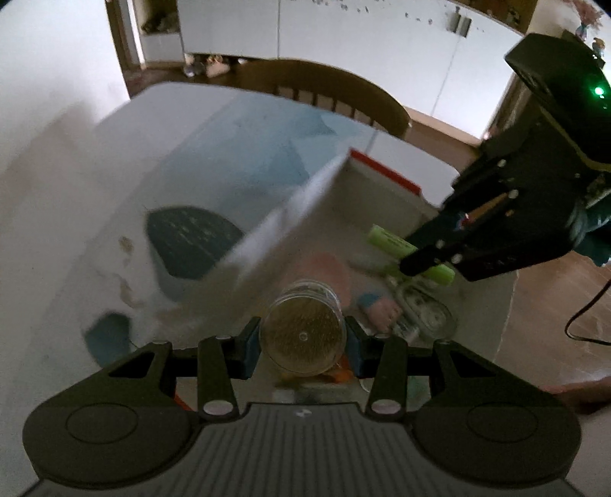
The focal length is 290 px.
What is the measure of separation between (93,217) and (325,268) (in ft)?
1.161

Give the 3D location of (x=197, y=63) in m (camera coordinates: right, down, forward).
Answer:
(-0.961, -1.758, 2.083)

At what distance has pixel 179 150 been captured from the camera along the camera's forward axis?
16.90 inches

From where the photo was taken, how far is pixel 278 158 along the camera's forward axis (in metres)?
0.425

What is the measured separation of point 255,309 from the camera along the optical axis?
29.7 centimetres

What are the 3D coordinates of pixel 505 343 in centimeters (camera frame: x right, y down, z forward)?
(91.6, 40.1, 100.9)

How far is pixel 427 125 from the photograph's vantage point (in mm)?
1799

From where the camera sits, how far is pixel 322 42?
158.6 centimetres

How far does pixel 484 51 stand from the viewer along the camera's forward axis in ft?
3.755

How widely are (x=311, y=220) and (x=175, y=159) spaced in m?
0.271

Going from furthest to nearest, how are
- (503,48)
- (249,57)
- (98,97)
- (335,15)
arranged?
(249,57) → (335,15) → (503,48) → (98,97)

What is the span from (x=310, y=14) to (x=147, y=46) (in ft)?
5.906

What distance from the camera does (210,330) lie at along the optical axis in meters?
0.246

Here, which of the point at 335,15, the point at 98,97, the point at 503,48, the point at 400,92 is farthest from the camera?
the point at 400,92

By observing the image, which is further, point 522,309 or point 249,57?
point 249,57

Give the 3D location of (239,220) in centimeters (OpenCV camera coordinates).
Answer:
(-8.0, -4.4, 36.0)

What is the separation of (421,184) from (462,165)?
154.4 centimetres

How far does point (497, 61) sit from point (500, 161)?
1884mm

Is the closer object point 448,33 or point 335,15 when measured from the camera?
point 448,33

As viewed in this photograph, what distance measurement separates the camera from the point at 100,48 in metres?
0.763

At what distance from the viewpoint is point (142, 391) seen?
60 millimetres

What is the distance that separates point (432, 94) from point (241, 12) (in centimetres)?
152.8

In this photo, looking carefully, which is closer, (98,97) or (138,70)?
(98,97)
